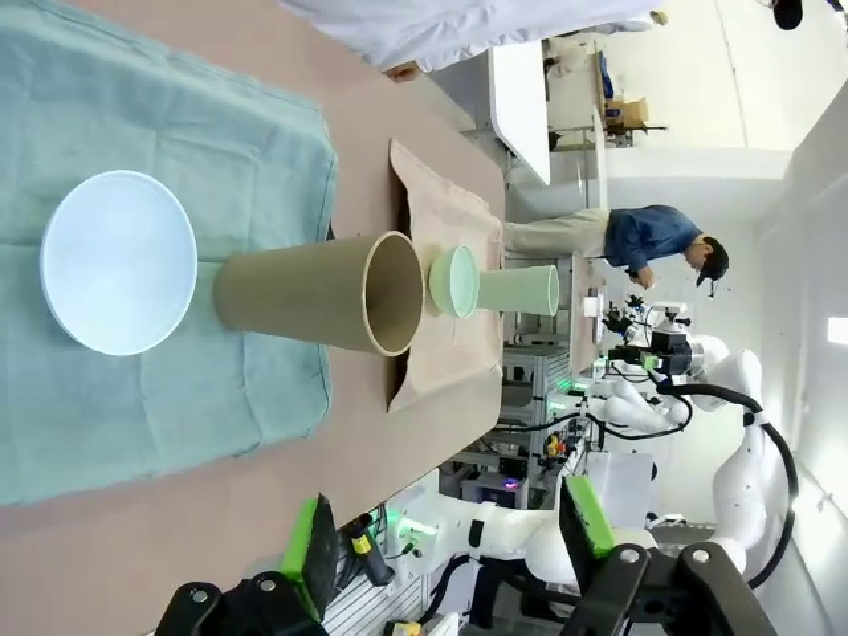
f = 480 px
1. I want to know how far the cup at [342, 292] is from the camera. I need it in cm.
32 cm
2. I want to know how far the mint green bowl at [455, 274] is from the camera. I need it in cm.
76 cm
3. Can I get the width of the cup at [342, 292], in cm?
7 cm
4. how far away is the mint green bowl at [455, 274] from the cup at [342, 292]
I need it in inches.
18 in
